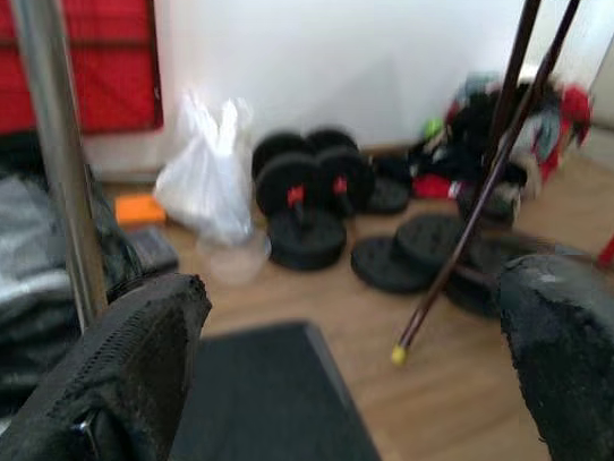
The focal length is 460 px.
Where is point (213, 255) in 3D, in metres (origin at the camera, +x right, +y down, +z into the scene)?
(-0.225, 0.059, 1.101)

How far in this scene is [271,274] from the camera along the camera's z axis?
42.46 inches

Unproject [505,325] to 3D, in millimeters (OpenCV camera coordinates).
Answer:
(41, 20, 95)

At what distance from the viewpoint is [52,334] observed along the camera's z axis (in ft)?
2.227

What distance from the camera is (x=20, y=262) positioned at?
2.489ft

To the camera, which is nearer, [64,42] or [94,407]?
[94,407]

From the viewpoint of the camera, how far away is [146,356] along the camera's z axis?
7.1cm

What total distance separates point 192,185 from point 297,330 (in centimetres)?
46.9

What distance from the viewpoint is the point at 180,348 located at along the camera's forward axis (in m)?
0.084

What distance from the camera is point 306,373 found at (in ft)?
2.807

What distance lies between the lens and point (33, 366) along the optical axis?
0.666 meters

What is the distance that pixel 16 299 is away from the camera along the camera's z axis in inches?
25.49

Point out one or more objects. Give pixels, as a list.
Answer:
- pole (51, 134)

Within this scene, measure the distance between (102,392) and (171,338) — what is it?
0.020 m

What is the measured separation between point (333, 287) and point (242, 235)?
0.853 feet

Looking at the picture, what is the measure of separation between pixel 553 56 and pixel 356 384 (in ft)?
2.349

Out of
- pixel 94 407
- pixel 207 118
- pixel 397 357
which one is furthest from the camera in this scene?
pixel 207 118

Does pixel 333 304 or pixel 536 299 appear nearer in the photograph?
pixel 536 299
